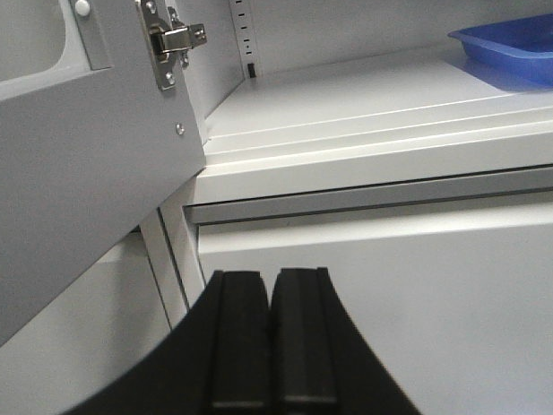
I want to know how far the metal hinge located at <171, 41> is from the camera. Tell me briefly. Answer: Around 30.0 cm.
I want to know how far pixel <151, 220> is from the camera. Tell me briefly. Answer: Around 36.7 cm.
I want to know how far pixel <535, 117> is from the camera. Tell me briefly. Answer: Around 32.2 cm.
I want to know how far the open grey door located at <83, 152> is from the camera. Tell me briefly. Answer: Around 22.4 cm.
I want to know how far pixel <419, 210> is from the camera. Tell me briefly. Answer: Around 35.1 cm.
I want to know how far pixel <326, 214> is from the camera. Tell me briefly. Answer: Around 36.7 cm.
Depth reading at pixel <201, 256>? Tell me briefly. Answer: 37.8 cm from the camera.
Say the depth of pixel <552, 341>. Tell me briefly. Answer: It's roughly 36.7 cm from the lens.
